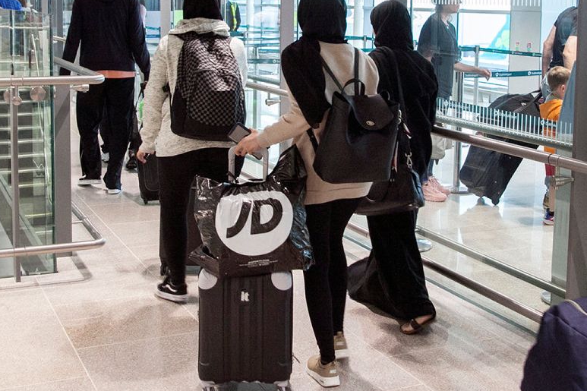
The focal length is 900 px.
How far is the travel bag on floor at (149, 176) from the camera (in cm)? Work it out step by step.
Edge pixels: (148, 156), (150, 202)
Real size ≈ 24.8 cm
Size in the image = sqrt((150 - 148)^2 + (202 - 156)^2) = 46 px
Depth = focal length * real size / size in the image = 900 * 24.8 / 46 = 485.2 cm
